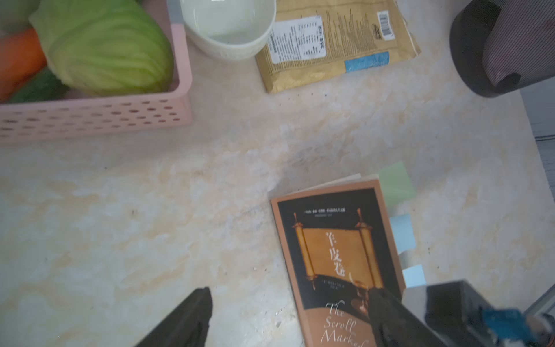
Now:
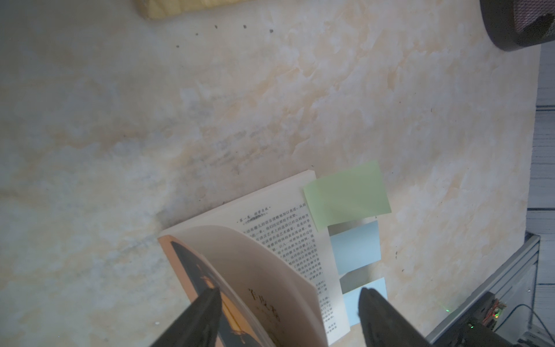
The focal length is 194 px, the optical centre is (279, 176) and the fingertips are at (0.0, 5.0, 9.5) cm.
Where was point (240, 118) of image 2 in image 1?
[309, 140]
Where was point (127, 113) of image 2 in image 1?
[254, 136]
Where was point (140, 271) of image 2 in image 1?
[249, 228]
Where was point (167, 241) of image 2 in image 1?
[276, 201]
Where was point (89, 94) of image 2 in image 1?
[240, 127]
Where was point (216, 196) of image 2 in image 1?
[294, 185]
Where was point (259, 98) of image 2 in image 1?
[319, 129]
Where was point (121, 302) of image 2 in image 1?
[237, 247]
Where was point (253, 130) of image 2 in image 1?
[316, 147]
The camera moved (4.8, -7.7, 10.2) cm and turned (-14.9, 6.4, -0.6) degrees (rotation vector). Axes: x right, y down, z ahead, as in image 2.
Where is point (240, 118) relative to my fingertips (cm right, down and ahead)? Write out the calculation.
In image 1: (309, 140)
Lens distortion: small
With the camera's turn undone = (309, 140) rotated by (14.9, -6.4, 0.6) degrees = (289, 85)
Shift in x = 289 - 240 = 49 px
Pixels from centre = 289 - 279 = 10 px
Depth = (focal length * move right - pixels from centre * move ahead) / shift = (194 * 4.8 - 10 * 10.2) / 49 = (931.2 - 102) / 49 = 829.2 / 49 = 16.9 cm
Right of the camera ~ -3.4 cm
Down from the camera ~ -4.7 cm
From the fingertips = (right, down, depth) - fingertips = (-3.4, -4.7, 16.9) - (0.0, 5.0, 9.5) = (-3.4, -9.7, 7.4) cm
Is that point where the fingertips would close? no
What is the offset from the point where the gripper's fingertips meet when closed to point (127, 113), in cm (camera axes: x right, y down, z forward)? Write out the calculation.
In image 1: (254, 136)
Lens distortion: small
With the camera's turn undone = (254, 136) rotated by (14.9, -6.4, 0.6) degrees = (229, 77)
Shift in x = 229 - 127 = 102 px
Pixels from centre = 229 - 279 = -50 px
Depth = (focal length * move right - pixels from centre * move ahead) / shift = (194 * 4.8 - (-50) * 10.2) / 102 = (931.2 - (-510)) / 102 = 1441.2 / 102 = 14.1 cm
Right of the camera ~ -11.0 cm
Down from the camera ~ -4.3 cm
From the fingertips = (right, down, depth) - fingertips = (-11.0, -4.3, 14.1) - (0.0, 5.0, 9.5) = (-11.0, -9.3, 4.6) cm
Is that point where the fingertips would close? no
